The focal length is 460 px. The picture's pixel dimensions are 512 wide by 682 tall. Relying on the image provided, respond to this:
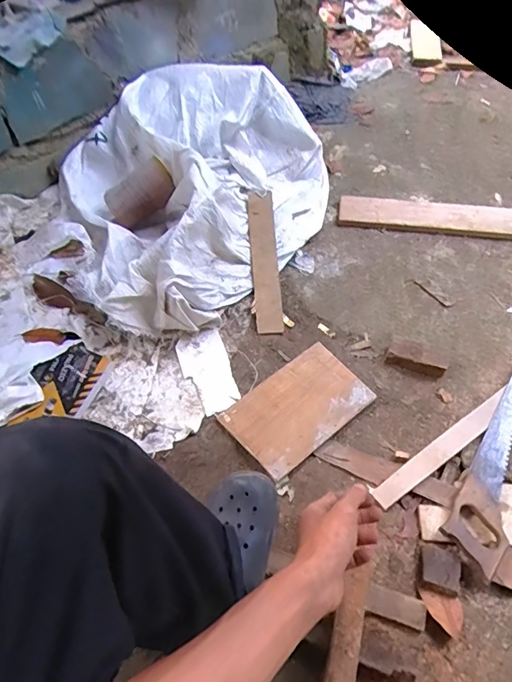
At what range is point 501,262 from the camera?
1129 millimetres

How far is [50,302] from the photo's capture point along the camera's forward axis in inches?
42.11

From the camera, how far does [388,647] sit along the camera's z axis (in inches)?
25.43

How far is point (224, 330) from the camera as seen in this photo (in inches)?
40.63

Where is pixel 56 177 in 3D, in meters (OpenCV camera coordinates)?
(-0.584, -0.479, 1.360)

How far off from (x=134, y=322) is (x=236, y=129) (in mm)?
652

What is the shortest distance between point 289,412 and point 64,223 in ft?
2.561

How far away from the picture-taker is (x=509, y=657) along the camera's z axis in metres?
0.672

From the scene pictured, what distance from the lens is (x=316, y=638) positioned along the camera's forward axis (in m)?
0.674

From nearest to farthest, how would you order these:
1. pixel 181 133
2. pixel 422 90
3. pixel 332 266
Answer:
pixel 332 266
pixel 181 133
pixel 422 90

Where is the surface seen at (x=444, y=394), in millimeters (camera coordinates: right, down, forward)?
(374, 106, 920)

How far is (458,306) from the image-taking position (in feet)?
3.455

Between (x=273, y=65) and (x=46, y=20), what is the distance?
0.733 m

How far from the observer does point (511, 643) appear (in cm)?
68.3

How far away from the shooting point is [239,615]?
367mm

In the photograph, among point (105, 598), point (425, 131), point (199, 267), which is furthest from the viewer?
point (425, 131)

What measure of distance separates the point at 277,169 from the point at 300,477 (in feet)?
2.882

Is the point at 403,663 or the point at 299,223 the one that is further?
the point at 299,223

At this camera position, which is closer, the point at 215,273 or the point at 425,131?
the point at 215,273

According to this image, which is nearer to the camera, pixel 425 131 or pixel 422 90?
pixel 425 131

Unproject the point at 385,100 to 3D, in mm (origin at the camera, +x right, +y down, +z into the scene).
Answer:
(463, -858, 1653)

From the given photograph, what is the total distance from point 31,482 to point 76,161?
126.3 centimetres

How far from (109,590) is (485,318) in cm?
96.2
